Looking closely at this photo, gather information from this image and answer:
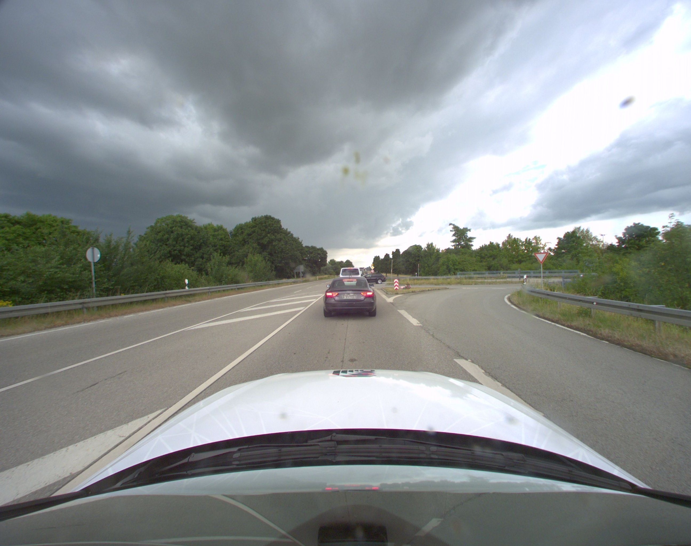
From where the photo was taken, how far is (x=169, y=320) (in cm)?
896

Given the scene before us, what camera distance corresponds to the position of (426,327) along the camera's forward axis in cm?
716

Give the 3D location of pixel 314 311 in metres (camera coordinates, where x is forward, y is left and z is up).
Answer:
(10.37, 1.44, -1.58)

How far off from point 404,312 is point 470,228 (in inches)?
1723

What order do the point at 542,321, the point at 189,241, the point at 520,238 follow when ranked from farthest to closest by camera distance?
the point at 520,238
the point at 189,241
the point at 542,321

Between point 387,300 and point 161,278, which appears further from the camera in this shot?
point 161,278

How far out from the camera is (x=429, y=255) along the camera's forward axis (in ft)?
205

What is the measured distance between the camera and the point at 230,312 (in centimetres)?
1054

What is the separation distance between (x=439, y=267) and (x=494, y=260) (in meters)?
16.6

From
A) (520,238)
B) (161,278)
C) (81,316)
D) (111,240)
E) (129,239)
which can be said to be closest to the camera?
(81,316)

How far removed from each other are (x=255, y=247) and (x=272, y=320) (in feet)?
119

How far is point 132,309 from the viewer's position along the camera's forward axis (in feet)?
35.6

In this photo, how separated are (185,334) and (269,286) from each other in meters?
23.2

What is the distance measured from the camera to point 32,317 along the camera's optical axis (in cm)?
870

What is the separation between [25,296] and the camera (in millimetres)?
8915

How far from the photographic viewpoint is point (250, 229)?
4576 centimetres

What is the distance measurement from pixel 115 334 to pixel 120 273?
8558mm

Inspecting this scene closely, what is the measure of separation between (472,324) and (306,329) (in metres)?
4.71

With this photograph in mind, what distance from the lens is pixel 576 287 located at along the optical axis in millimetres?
19206

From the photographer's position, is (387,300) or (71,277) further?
(387,300)

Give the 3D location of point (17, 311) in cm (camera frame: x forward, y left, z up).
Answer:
(748, 965, -115)

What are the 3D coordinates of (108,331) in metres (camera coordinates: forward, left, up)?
(7.18, 6.71, -1.65)

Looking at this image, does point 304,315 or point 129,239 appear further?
point 129,239
